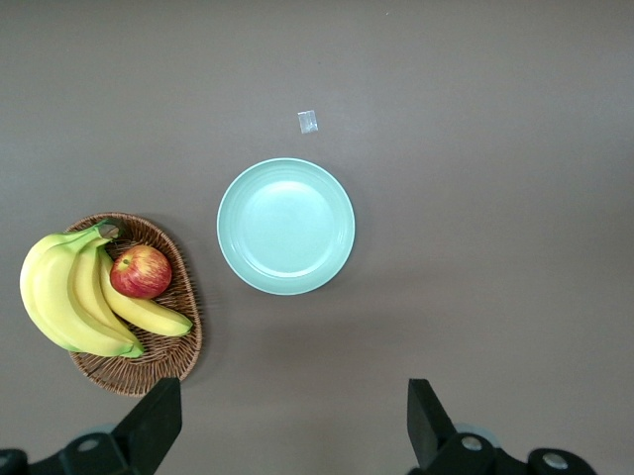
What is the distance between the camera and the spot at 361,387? approximately 605 mm
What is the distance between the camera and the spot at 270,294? approximately 588 mm
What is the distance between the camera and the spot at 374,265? approximately 581 mm
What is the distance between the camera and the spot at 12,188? approximately 573 mm
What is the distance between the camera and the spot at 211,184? approximately 568 mm
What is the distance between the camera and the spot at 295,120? approximately 555 mm
